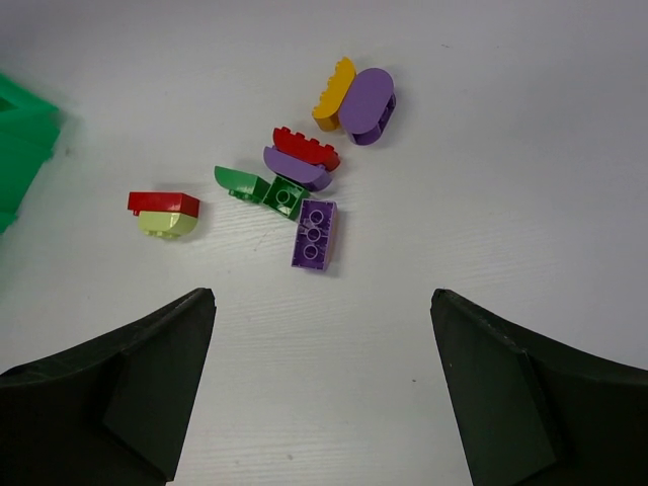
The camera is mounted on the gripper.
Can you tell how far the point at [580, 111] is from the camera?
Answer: 13.2 inches
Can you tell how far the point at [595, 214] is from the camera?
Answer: 12.8 inches
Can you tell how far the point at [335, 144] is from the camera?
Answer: 15.3 inches
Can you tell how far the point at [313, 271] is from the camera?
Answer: 14.9 inches
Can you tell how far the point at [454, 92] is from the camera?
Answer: 14.4 inches
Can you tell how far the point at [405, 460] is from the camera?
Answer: 13.3 inches
